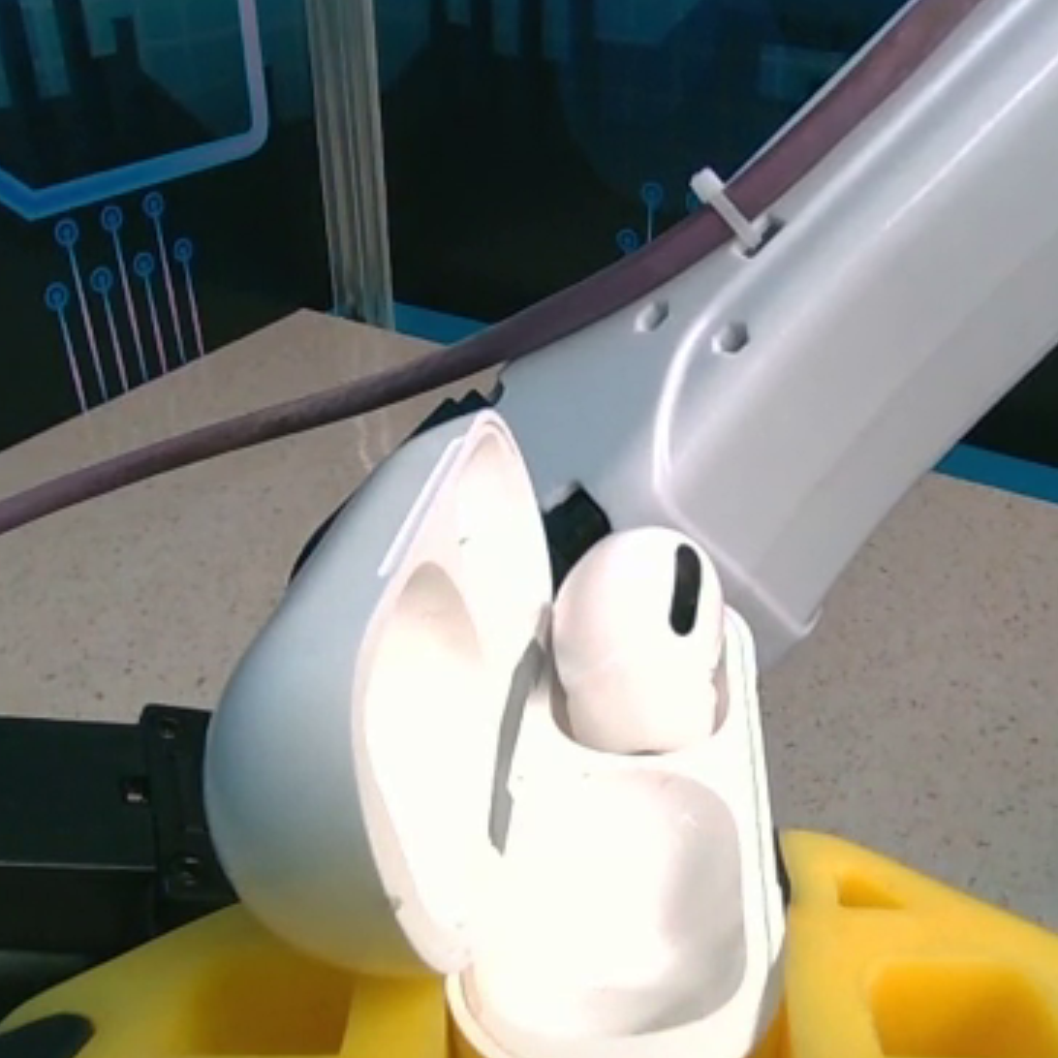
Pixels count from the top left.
[INFO] the white charging case @ (620, 937) to the white earbud @ (635, 632) dist: 0.024 m.
[INFO] the white earbud_width: 0.014 m.
[INFO] estimated depth of the white charging case: 0.073 m.
